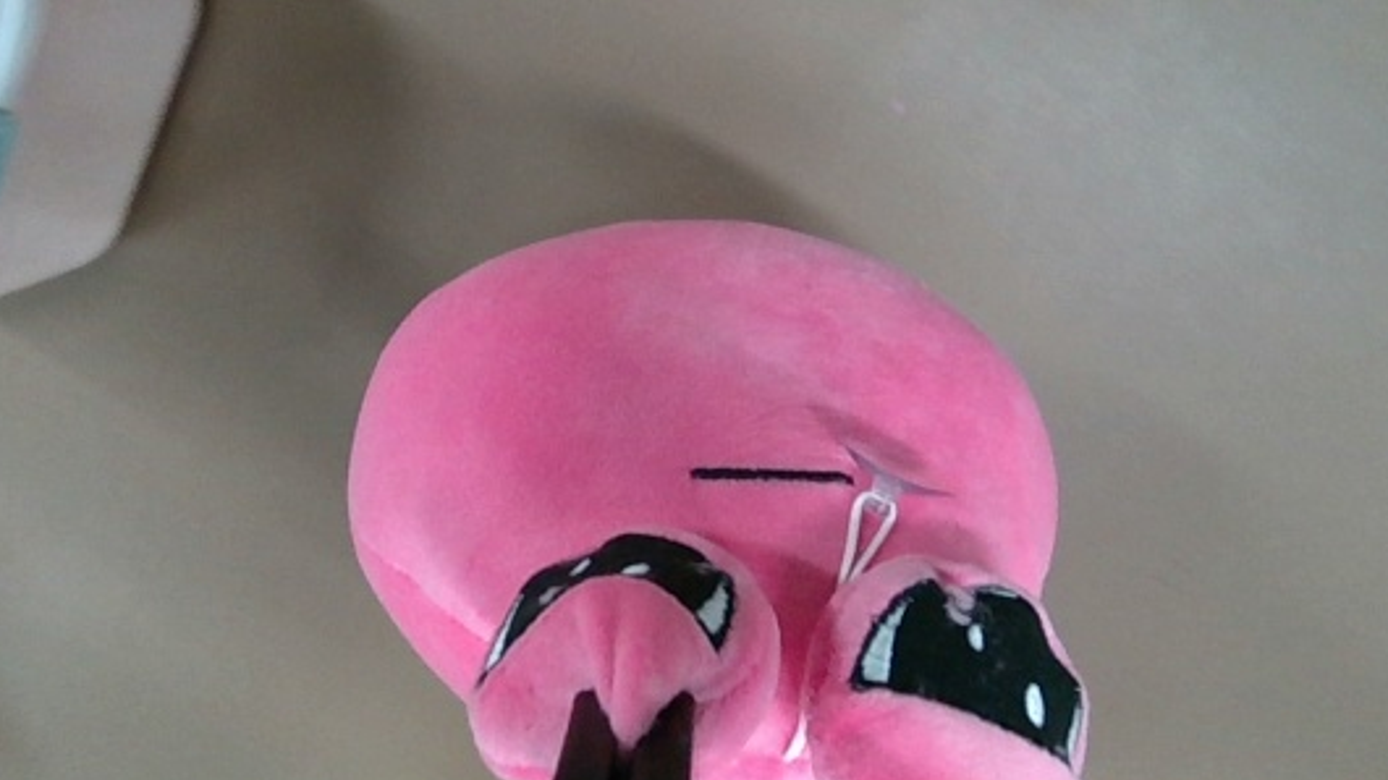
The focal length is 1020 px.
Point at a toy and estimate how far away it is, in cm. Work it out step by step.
Position in the image: (708, 459)
Endpoints: (354, 444), (1041, 588)
Apparent size = √((1041 - 354)² + (588 - 444)²) = 702 px
Actual size ≈ 15.5 cm
Distance = focal length · actual size / apparent size = 1020 · 15.5 / 702 = 22.5 cm
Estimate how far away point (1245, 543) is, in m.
0.463
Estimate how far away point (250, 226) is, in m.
0.506
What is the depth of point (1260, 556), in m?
0.464
